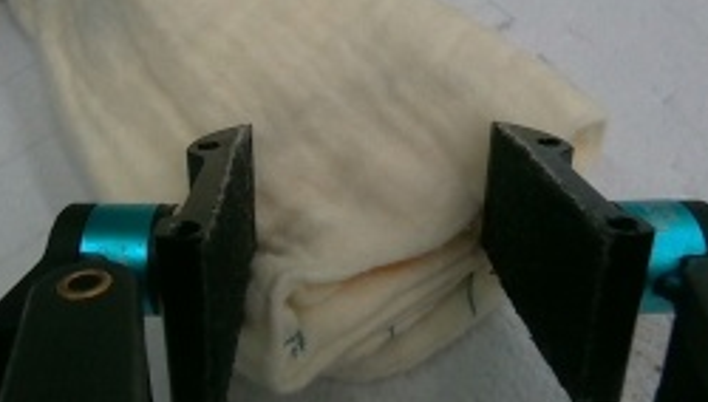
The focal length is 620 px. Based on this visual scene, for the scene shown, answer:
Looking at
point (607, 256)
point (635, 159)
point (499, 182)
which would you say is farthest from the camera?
point (635, 159)

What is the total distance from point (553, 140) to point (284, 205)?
0.135 ft

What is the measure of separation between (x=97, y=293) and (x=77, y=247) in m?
0.011

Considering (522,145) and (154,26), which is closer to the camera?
(522,145)

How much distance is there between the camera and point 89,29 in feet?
0.385

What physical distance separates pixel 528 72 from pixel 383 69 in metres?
0.025

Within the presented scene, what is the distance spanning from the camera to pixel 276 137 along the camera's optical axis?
4.00 inches

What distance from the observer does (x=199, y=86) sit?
0.103m

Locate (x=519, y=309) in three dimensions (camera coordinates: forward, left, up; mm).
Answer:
(86, -22, -15)

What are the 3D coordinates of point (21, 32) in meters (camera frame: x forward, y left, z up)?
(0.134, 0.077, 0.039)

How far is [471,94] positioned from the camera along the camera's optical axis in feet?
0.339

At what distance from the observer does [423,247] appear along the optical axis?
9.5 cm

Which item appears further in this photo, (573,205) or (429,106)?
(429,106)

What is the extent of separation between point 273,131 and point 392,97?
2.1 centimetres

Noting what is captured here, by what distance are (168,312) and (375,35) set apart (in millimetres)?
65

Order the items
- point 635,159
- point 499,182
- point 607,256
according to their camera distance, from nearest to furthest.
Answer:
point 607,256 < point 499,182 < point 635,159

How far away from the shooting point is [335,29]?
111 mm

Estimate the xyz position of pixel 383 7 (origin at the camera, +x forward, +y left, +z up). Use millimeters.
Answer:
(113, -5, 36)

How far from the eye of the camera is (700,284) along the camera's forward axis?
68mm

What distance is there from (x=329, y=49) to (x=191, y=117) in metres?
0.028

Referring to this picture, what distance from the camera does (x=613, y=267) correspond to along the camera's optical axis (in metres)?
0.067

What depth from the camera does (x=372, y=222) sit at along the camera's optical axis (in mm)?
96

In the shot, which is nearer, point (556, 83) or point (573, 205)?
point (573, 205)
